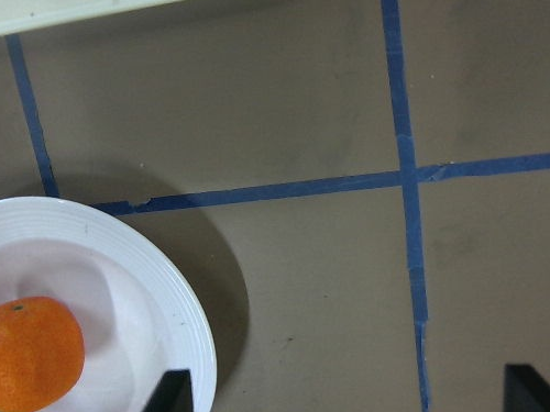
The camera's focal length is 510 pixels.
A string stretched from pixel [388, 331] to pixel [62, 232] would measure 8.9 in.
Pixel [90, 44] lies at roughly 13.0 in from the camera.
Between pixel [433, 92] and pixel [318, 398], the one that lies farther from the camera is pixel [318, 398].
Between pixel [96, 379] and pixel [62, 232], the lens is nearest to pixel [62, 232].
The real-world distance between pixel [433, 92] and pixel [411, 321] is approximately 6.0 in.
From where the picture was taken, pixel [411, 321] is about 13.6 in away.
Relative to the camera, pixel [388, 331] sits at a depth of 13.8 in.
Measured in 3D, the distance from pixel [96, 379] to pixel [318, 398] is 6.7 in.
